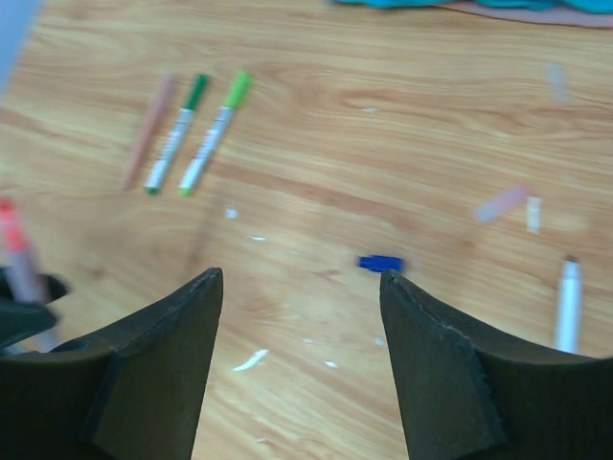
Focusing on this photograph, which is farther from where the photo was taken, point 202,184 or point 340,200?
point 202,184

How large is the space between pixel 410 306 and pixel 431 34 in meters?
0.30

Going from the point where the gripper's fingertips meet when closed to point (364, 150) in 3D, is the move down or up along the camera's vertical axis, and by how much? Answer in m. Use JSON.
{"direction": "up", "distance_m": 0.086}

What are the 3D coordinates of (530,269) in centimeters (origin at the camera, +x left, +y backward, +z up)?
(-15.8, -25.8, -2.9)

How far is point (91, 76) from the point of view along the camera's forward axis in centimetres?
48.9

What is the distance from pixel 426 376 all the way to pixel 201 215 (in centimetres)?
31.1

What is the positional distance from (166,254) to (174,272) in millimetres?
23

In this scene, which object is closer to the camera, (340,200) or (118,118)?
(340,200)

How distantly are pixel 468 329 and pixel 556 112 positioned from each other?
0.860 feet

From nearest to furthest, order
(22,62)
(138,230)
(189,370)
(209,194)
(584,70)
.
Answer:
(189,370), (584,70), (209,194), (138,230), (22,62)

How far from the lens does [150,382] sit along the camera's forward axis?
0.08m

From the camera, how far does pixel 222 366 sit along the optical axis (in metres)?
0.33

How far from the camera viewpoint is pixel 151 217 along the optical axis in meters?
0.40

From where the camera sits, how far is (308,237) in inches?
12.75

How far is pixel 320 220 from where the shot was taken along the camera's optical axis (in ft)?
1.06

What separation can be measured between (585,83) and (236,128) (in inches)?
11.68

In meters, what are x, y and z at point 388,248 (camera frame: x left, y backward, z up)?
(-0.067, -0.297, -0.017)

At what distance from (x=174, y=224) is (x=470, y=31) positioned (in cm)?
32.5

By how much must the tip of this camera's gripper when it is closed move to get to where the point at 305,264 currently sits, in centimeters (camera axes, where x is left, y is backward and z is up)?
(-0.7, -17.1, -1.1)

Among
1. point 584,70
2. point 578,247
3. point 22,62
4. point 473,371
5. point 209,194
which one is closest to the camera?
point 473,371

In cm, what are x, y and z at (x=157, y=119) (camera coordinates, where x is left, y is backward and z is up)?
(16.5, -41.8, 12.2)

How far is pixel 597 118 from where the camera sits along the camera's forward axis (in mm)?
263

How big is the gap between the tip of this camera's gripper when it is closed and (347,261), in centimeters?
16.4

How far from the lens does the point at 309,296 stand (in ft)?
1.02

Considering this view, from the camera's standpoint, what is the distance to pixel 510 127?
0.927 feet

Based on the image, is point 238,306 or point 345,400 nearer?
point 345,400

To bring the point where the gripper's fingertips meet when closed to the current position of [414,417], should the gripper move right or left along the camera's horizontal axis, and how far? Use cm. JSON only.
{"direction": "right", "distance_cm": 3.8}
